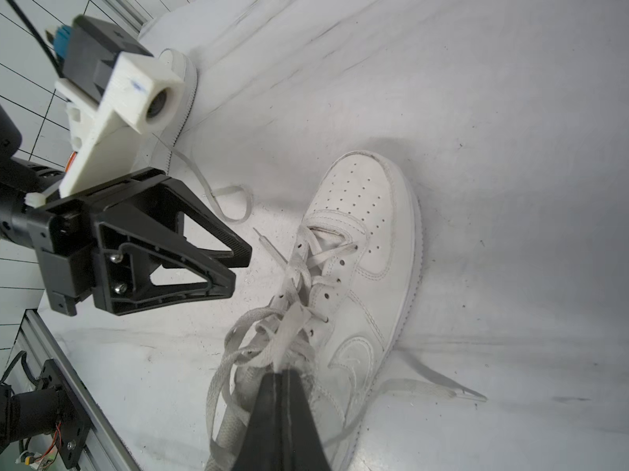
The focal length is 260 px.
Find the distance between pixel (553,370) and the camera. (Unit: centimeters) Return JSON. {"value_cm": 19}
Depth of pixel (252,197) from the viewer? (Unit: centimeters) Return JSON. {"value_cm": 33}
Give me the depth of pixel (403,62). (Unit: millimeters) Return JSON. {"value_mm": 283}
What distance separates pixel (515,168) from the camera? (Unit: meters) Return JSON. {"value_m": 0.22}
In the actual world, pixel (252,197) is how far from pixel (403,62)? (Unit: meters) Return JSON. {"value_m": 0.21}
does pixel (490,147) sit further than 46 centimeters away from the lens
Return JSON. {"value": false}
